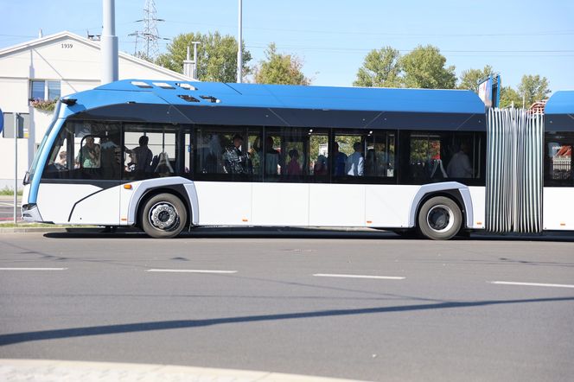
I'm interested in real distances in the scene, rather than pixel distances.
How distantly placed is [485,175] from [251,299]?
9.86 m

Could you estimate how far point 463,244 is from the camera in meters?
16.4

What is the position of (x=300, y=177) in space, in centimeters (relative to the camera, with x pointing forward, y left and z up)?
(1680, -29, 29)

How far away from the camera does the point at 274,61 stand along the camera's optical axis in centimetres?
5488

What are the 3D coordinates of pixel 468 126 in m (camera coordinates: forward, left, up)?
(17.25, -4.00, 1.41)

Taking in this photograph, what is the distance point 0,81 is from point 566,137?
3330 cm

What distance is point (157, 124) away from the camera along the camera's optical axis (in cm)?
1652

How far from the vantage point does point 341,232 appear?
1989 cm

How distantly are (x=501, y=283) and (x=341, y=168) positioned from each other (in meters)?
6.99

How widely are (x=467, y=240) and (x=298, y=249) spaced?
16.1 feet

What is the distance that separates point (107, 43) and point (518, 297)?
13816 millimetres

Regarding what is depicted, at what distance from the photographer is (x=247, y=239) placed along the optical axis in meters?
16.7

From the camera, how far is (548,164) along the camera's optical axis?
56.7ft

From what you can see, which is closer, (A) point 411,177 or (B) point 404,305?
(B) point 404,305

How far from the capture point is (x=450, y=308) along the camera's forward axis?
838 cm

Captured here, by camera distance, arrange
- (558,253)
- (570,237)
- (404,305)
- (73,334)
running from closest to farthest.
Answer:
(73,334)
(404,305)
(558,253)
(570,237)

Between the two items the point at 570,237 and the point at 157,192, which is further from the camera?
the point at 570,237

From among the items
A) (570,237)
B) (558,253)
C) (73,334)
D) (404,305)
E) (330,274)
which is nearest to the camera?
(73,334)

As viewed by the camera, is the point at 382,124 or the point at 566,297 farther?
the point at 382,124

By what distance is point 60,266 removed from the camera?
37.0 ft

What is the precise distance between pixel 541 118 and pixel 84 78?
104 feet

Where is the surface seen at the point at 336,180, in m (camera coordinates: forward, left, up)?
(16.89, -1.07, 0.23)

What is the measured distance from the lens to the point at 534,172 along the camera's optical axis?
17.3 metres
